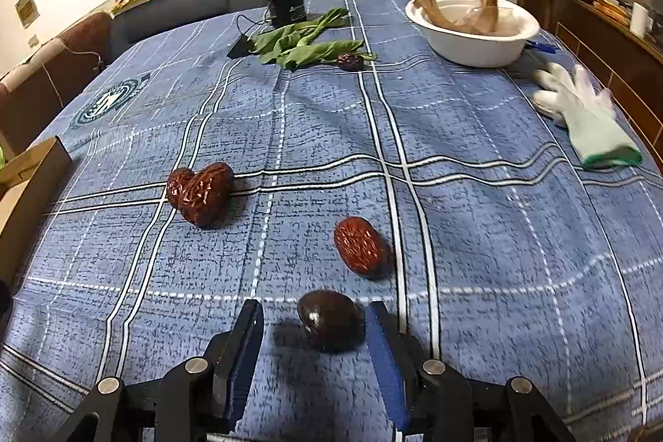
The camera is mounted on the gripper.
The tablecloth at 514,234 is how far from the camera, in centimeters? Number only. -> 13.8
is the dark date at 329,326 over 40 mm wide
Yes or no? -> No.
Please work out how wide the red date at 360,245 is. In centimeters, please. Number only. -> 2.1
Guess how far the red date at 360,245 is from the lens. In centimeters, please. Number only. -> 13.6
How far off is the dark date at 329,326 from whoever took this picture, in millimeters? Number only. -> 116
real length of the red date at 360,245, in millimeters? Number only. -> 36
